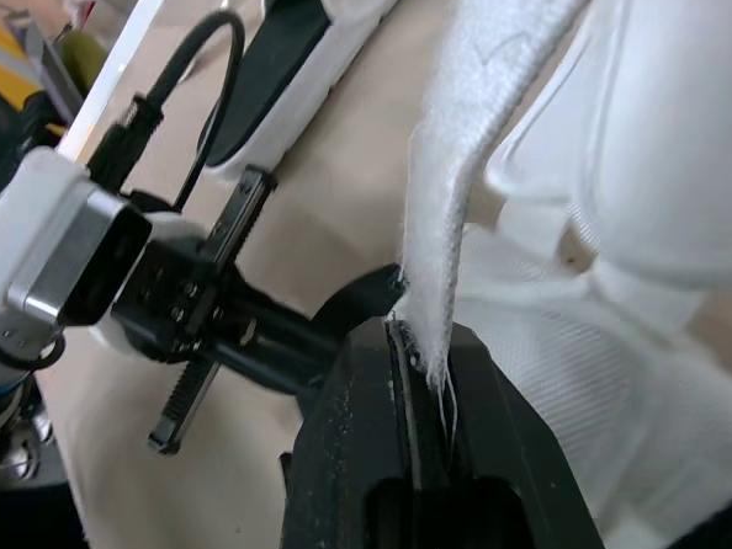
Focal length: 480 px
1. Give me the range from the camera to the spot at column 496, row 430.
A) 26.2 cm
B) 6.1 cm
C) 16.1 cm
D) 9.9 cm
B) 6.1 cm
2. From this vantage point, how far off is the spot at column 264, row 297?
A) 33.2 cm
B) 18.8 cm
B) 18.8 cm
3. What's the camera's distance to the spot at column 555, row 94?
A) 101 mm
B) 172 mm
B) 172 mm
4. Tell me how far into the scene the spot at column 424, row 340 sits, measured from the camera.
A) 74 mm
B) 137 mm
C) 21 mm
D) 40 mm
A) 74 mm
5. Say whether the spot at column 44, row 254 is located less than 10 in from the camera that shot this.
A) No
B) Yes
B) Yes
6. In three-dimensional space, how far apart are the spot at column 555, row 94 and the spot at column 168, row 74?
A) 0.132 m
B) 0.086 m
A) 0.132 m
